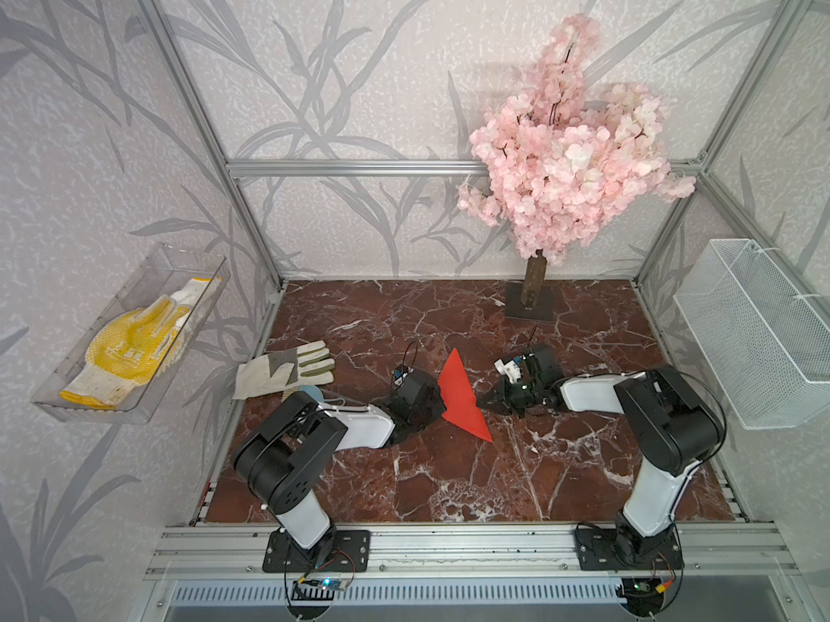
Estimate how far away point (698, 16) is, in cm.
74.5
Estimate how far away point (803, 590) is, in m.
0.718
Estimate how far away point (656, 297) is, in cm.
121.3
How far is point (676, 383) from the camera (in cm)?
54.0
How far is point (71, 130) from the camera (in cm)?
58.6
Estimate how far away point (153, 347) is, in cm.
66.3
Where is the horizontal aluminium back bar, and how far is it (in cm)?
(239, 169), 95.4 cm
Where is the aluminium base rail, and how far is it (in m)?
(183, 552), 0.769 m
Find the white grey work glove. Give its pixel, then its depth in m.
(310, 364), 1.019 m
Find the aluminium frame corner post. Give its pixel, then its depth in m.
(159, 9), 0.718 m
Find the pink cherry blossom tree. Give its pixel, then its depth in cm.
(564, 165), 61.0 cm
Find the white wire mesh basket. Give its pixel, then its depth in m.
(780, 368), 0.623 m
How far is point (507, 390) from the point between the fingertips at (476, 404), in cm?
10.3
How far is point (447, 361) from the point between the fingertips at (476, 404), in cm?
15.5
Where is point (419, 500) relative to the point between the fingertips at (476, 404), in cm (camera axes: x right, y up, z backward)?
-13.2, -17.9, 11.1
